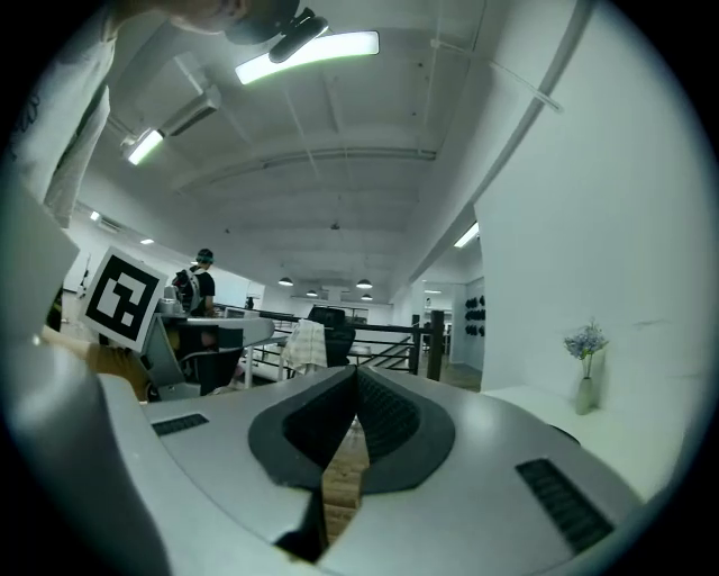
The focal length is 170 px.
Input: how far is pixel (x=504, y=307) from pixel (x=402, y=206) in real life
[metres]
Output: ~3.103 metres
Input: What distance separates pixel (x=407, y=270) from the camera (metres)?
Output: ~4.057 metres
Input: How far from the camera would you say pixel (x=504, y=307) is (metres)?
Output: ~0.880 metres
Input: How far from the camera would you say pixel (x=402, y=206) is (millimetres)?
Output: ~3391 millimetres
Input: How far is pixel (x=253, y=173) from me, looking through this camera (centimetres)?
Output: ~252.1 centimetres
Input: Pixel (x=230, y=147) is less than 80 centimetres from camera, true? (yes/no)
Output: No
